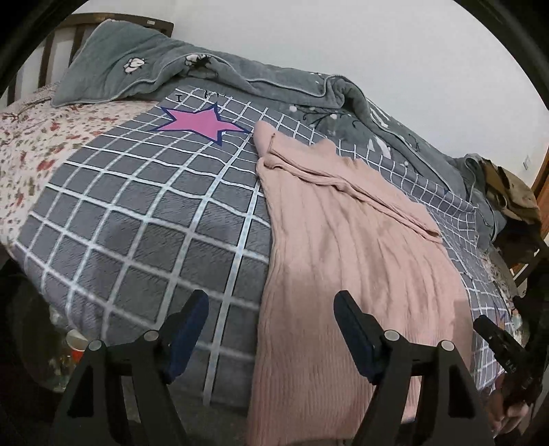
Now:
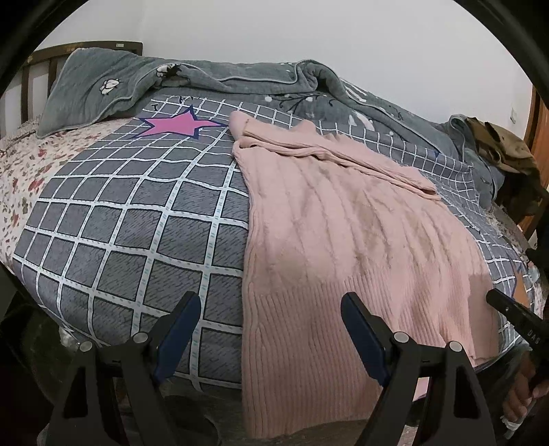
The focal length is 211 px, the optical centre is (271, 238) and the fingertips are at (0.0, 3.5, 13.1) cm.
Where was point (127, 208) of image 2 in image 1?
[147, 221]
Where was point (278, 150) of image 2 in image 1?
[301, 176]
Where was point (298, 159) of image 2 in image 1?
[318, 187]
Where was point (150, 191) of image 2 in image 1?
[173, 206]
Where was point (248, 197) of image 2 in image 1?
[271, 228]
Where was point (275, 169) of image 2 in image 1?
[297, 198]
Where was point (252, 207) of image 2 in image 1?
[275, 242]
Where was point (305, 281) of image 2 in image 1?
[316, 325]
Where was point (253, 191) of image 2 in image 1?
[276, 223]
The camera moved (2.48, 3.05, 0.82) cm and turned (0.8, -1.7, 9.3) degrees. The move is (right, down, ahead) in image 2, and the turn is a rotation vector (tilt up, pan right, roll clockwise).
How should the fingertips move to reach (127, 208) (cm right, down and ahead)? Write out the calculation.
Match in image 1: (147, 221)
Lens distortion: too large to triangulate
Estimated depth ≈ 15.1 cm
Right of the camera ≈ -12.6 cm
Down from the camera ≈ -2.6 cm
Offset = (right, down, depth) − fingertips = (-12.6, -2.6, 15.1) − (0.0, 3.5, 13.1) = (-12.6, -6.1, 2.0) cm
Between the fingers? no
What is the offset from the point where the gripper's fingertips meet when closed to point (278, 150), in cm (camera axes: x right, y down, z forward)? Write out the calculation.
Match in image 1: (301, 176)
Lens distortion: too large to triangulate
Estimated depth ≈ 25.9 cm
Right of the camera ≈ 0.9 cm
Down from the camera ≈ -11.5 cm
Offset = (right, down, depth) − fingertips = (0.9, -11.5, 25.9) − (0.0, 3.5, 13.1) = (0.9, -15.0, 12.8) cm
Between the fingers? no
